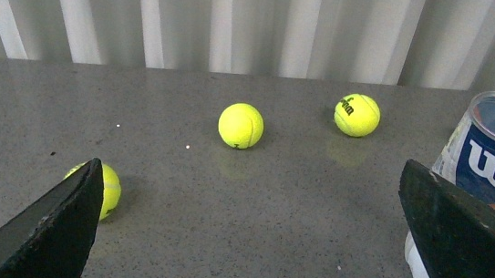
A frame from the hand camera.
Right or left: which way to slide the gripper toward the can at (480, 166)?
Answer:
right
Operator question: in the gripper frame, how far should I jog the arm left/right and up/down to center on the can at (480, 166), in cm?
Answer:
20.3 centimetres right / 12.2 centimetres down
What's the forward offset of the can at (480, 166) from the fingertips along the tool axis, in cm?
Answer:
14.4 centimetres
